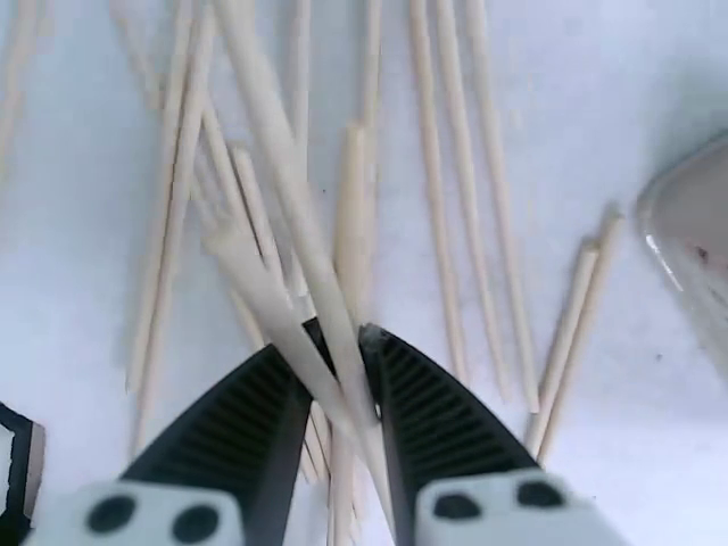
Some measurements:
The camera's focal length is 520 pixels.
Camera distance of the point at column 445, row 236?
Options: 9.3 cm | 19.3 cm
19.3 cm
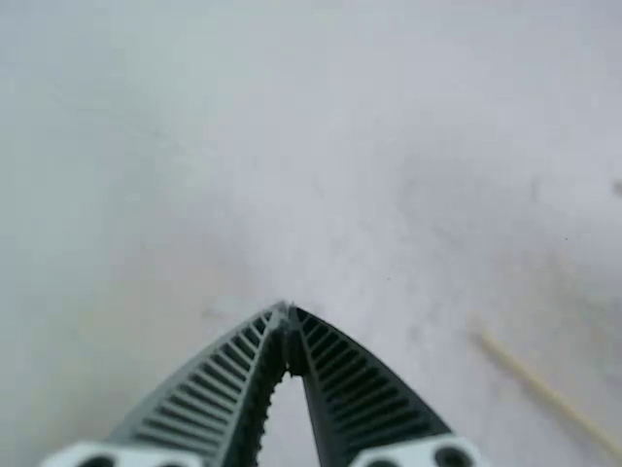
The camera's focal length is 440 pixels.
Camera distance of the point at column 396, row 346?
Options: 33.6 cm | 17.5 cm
17.5 cm
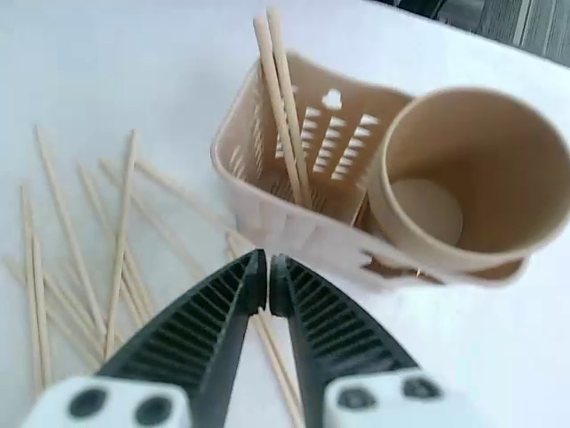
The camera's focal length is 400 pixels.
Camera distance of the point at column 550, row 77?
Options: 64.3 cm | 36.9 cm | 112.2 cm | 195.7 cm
36.9 cm
